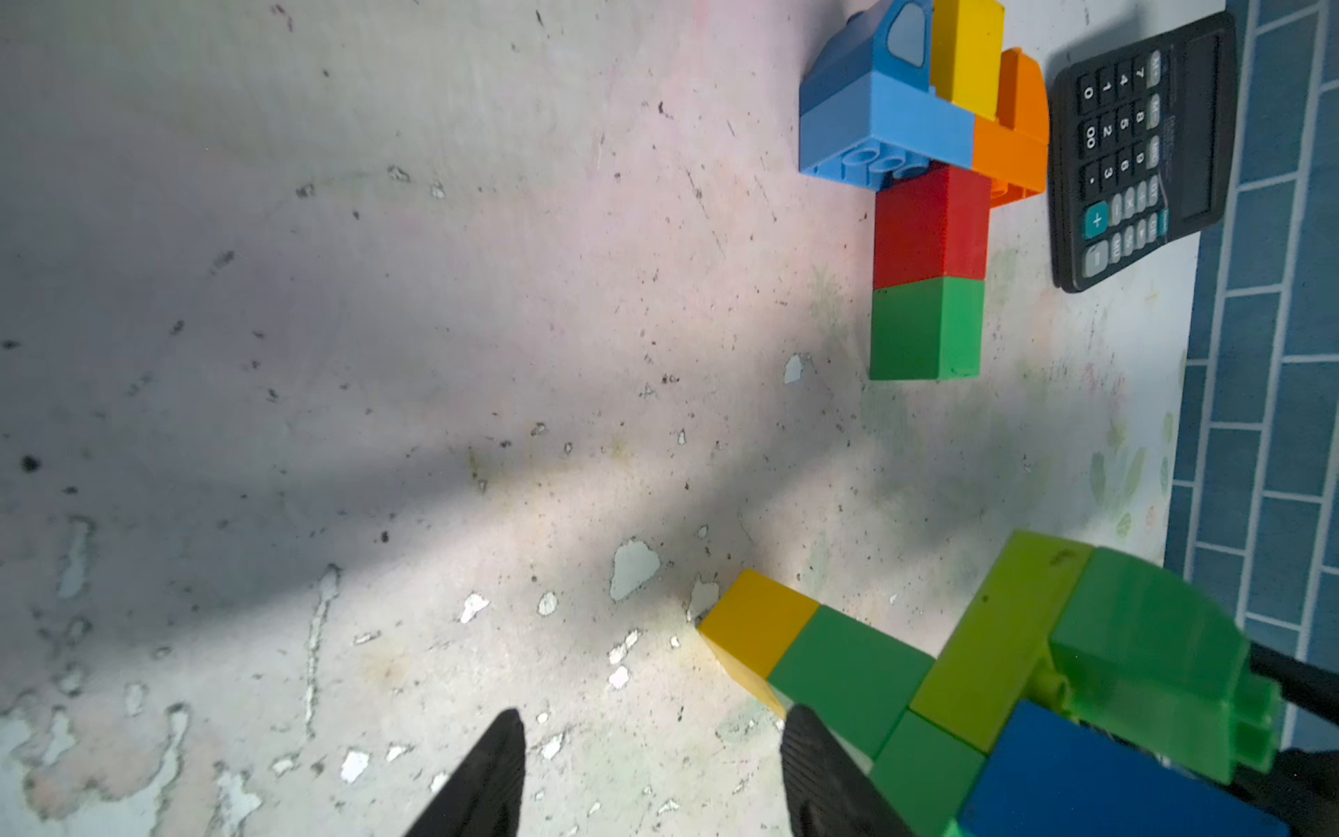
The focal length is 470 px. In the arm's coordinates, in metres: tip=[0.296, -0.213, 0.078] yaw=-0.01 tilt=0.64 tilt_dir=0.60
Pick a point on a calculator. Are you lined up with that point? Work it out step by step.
Calculator: at (1141, 102)
Where the gripper would land, going straight down: (548, 596)
Gap right in the picture ~ 0.354 m
Gap up in the picture ~ 0.218 m
Picture right, in the arm's axes = (cos(yaw), sin(yaw)) = (cos(-0.01), sin(-0.01)) = (1.000, -0.010)
Picture up, in the arm's axes = (-sin(yaw), cos(yaw)) = (0.010, 1.000)
Move = gap right * picture right + gap up * picture up = 0.354 * (1.000, -0.010) + 0.218 * (0.010, 1.000) = (0.356, 0.214) m
New position = tip + move = (0.296, -0.213) + (0.356, 0.214) = (0.652, 0.001) m
Length of the move = sqrt(0.356**2 + 0.214**2) = 0.415 m
Lined up (within 0.02 m)? 0.415 >= 0.02, so no
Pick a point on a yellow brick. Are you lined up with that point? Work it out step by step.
Yellow brick: at (969, 68)
Where the gripper would land, going straight down: (548, 596)
Gap right in the picture ~ 0.155 m
Gap up in the picture ~ 0.174 m
Picture right, in the arm's axes = (cos(yaw), sin(yaw)) = (cos(-0.01), sin(-0.01)) = (1.000, -0.010)
Picture up, in the arm's axes = (-sin(yaw), cos(yaw)) = (0.010, 1.000)
Move = gap right * picture right + gap up * picture up = 0.155 * (1.000, -0.010) + 0.174 * (0.010, 1.000) = (0.157, 0.172) m
New position = tip + move = (0.296, -0.213) + (0.157, 0.172) = (0.453, -0.041) m
Length of the move = sqrt(0.157**2 + 0.172**2) = 0.233 m
Lined up (within 0.02 m)? 0.233 >= 0.02, so no
